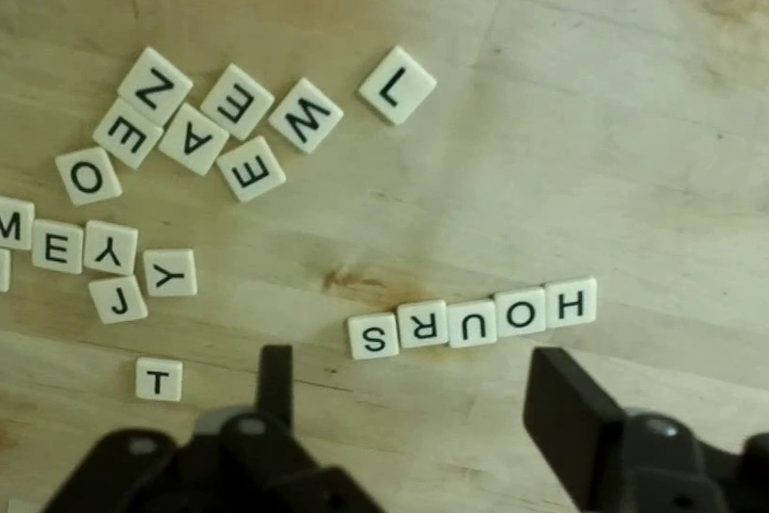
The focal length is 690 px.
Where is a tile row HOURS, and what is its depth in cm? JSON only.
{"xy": [472, 323], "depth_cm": 26.5}
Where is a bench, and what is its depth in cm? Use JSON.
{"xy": [635, 181], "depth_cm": 24.1}
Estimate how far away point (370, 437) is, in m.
0.30
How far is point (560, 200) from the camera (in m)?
0.24
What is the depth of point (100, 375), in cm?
28.8
